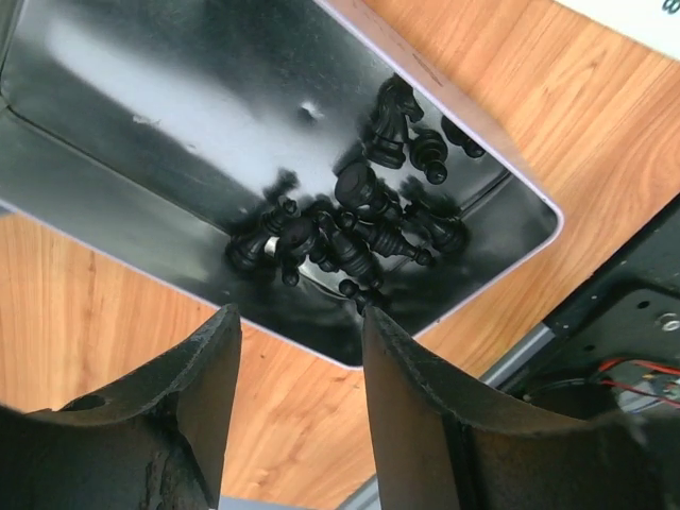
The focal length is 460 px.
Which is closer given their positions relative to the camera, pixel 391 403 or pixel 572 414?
pixel 391 403

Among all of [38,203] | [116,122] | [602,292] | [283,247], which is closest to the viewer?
[38,203]

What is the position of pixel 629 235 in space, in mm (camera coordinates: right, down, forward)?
(144, -10, 240)

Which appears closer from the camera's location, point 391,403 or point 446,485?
point 446,485

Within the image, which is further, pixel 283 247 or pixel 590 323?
pixel 590 323

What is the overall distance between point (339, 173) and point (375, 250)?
39mm

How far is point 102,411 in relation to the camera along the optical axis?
63 mm

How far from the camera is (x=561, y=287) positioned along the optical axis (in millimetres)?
262

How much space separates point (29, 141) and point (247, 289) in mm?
105

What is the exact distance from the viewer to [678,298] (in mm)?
267

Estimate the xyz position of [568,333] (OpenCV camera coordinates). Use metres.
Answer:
(0.136, 0.047, 0.284)

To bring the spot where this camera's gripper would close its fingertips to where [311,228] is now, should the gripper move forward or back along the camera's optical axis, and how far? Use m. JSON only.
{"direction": "forward", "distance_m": 0.057}

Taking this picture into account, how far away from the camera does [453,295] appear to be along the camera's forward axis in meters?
0.20

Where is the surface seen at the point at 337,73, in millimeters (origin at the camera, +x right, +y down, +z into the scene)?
(-1, -69, 175)

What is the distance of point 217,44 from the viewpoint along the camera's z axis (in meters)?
0.17

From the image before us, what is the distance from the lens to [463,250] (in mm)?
208

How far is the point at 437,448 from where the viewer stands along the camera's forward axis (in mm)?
67

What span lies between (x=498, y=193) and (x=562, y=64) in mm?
55

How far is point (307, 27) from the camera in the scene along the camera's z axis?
0.534ft

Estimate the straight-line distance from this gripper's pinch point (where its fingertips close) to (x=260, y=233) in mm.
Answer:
70

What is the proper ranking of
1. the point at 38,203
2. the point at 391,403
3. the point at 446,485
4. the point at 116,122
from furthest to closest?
the point at 116,122
the point at 38,203
the point at 391,403
the point at 446,485

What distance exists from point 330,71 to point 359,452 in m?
0.31

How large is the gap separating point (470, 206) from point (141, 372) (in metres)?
0.17

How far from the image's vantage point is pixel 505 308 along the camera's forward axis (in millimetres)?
271

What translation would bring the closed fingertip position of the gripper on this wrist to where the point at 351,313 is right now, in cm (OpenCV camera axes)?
(1.8, 1.1, 8.9)

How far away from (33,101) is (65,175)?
0.106ft

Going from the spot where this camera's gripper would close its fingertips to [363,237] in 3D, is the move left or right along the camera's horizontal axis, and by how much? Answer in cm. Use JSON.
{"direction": "right", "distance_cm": 2.3}
